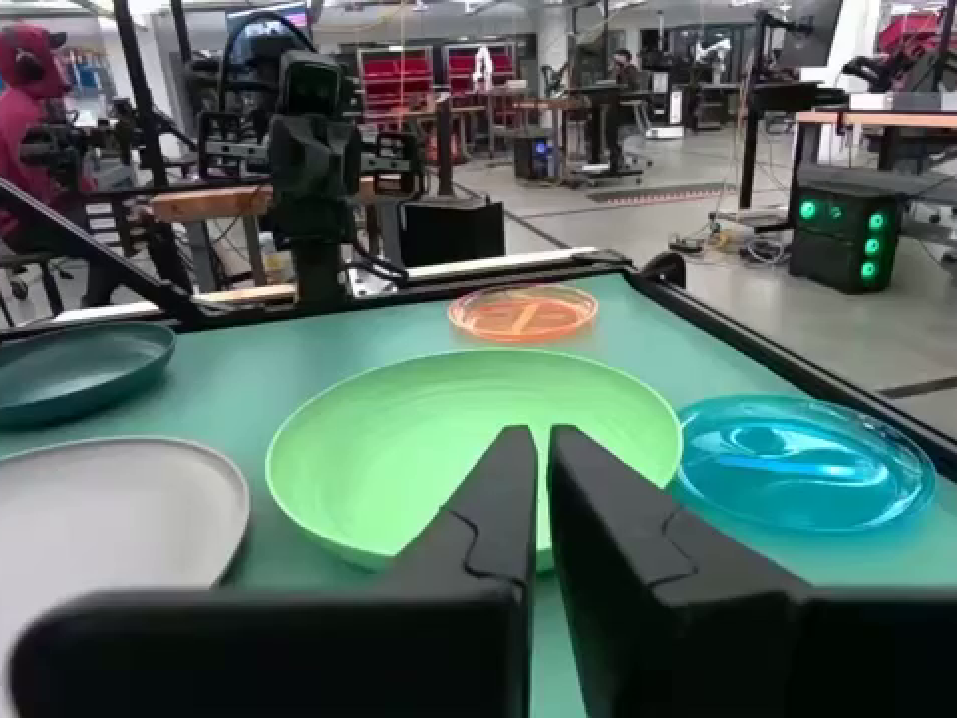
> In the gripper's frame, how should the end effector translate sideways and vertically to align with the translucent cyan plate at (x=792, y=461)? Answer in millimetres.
Move the gripper 182 mm right and 144 mm down.
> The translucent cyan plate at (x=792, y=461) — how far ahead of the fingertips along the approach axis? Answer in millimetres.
About 259 mm.
